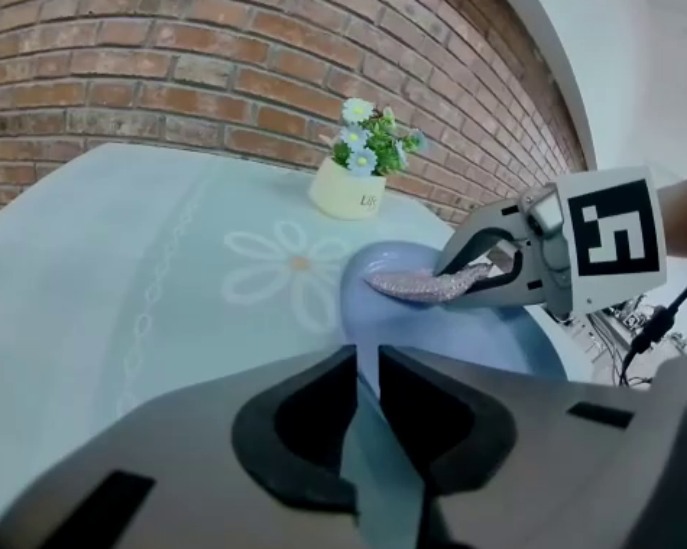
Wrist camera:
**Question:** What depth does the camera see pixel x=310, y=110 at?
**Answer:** 37.8 cm

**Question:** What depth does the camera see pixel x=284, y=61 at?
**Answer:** 29.4 cm

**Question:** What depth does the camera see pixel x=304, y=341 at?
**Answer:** 15.6 cm

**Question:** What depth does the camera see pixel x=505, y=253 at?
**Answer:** 85.5 cm

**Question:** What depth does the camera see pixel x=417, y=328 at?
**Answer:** 19.7 cm

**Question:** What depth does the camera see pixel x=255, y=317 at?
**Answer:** 15.6 cm

